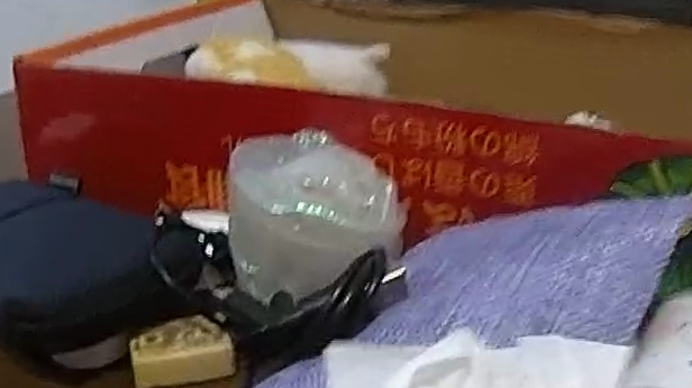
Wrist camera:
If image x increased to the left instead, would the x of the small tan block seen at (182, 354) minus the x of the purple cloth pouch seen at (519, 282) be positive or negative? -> positive
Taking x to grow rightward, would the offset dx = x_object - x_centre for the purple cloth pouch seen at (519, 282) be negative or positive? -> positive
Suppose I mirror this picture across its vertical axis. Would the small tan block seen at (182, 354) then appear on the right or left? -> right
